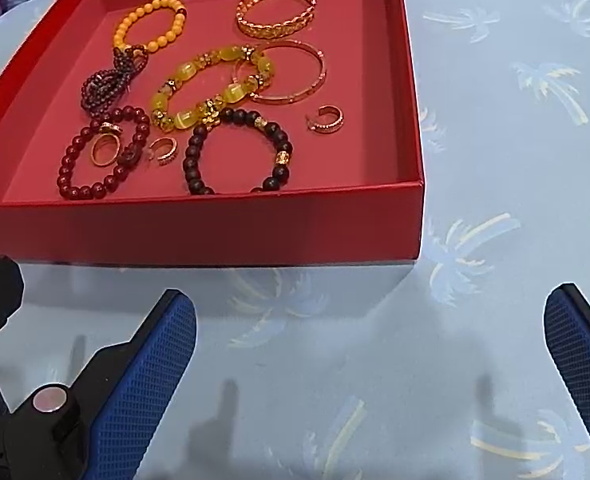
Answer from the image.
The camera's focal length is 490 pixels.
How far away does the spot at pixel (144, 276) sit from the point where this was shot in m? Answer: Around 0.22 m
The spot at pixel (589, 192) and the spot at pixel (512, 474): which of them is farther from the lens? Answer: The spot at pixel (589, 192)
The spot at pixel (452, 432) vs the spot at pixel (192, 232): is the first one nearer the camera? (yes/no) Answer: Yes
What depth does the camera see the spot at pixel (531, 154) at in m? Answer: Around 0.22 m
